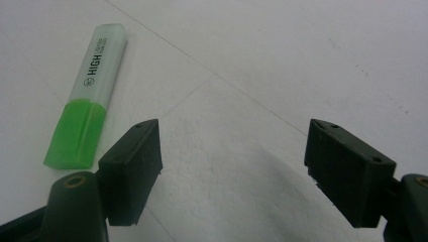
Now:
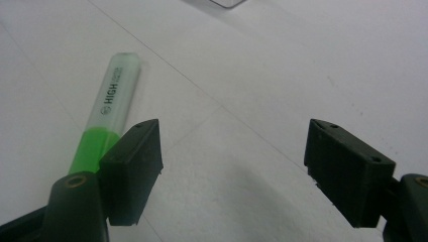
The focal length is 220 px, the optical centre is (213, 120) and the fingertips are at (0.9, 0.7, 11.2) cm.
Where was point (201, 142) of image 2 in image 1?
[193, 111]
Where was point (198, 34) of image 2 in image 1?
[188, 4]
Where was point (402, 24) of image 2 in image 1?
out of view
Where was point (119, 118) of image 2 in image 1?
[104, 90]
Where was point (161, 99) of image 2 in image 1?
[149, 70]
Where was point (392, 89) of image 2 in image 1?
[399, 47]
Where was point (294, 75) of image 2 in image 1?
[292, 39]
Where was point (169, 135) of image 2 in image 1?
[158, 106]
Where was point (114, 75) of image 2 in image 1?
[98, 46]
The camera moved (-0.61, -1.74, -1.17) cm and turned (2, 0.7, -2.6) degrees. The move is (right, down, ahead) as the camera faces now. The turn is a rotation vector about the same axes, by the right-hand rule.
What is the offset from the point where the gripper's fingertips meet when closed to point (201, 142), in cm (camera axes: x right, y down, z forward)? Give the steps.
In image 1: (193, 111)
Lens distortion: small
Corrected for the turn = (193, 111) rotated by (-2, -0.7, 2.6) degrees = (191, 118)
Disparity in y = 118 - 142 = -24 px
Pixels from centre = 118 - 120 = -2 px
Depth = (focal length * move down - pixels from centre * move ahead) / disparity = (220 * (-1.74) - (-2) * (-1.17)) / (-24) = (-382.8 - 2.34) / (-24) = -385.14 / (-24) = 16.0 cm
Right of the camera = (x - centre x) * depth / focal length = (201 - 213) * 16.0 / 220 = -0.9 cm
Down from the camera = (y - centre y) * depth / focal length = (142 - 120) * 16.0 / 220 = 1.6 cm
Offset = (right, down, depth) - fingertips = (-0.9, 1.6, 16.0) - (0.9, 0.7, 11.2) = (-1.8, 0.9, 4.8) cm
Between the fingers? no
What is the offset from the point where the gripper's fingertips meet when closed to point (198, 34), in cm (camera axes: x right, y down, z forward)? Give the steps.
In image 1: (188, 4)
Lens distortion: small
Corrected for the turn = (188, 4) rotated by (-2, -0.7, 2.6) degrees = (191, 12)
Disparity in y = 12 - 34 = -22 px
Pixels from centre = 12 - 120 = -108 px
Depth = (focal length * move down - pixels from centre * move ahead) / disparity = (220 * (-1.74) - (-108) * (-1.17)) / (-22) = (-382.8 - 126.36) / (-22) = -509.16 / (-22) = 23.1 cm
Right of the camera = (x - centre x) * depth / focal length = (198 - 213) * 23.1 / 220 = -1.6 cm
Down from the camera = (y - centre y) * depth / focal length = (34 - 120) * 23.1 / 220 = -9.0 cm
Offset = (right, down, depth) - fingertips = (-1.6, -9.0, 23.1) - (0.9, 0.7, 11.2) = (-2.5, -9.7, 11.9) cm
Between the fingers? no
